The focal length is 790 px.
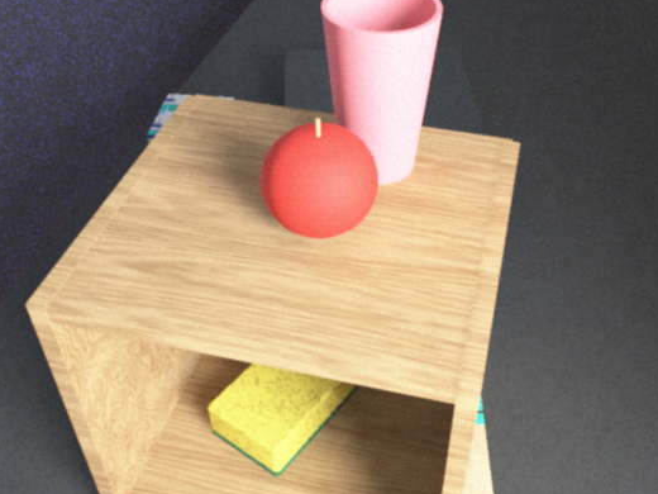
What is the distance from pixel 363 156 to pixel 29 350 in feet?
1.31

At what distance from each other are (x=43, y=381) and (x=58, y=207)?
0.64 m

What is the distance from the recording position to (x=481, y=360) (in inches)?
15.19

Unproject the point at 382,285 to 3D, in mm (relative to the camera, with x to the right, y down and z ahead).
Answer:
(29, 21, 426)

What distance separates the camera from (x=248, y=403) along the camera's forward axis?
0.58 m

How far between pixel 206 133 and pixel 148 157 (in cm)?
4.4

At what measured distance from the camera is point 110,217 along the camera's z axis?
1.546ft

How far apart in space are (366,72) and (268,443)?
0.891 feet

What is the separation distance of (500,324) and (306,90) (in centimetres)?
35.9

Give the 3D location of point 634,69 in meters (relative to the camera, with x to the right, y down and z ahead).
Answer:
(0.402, -0.234, 1.018)

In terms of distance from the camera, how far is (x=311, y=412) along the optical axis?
0.58 meters

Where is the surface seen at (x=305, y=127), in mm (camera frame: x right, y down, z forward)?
(-13, -66, 433)

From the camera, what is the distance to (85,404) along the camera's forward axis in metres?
0.48

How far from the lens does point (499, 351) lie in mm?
671

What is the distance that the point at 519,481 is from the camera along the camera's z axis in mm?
580

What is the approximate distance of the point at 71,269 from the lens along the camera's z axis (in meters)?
0.44

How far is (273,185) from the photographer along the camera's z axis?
0.42 m
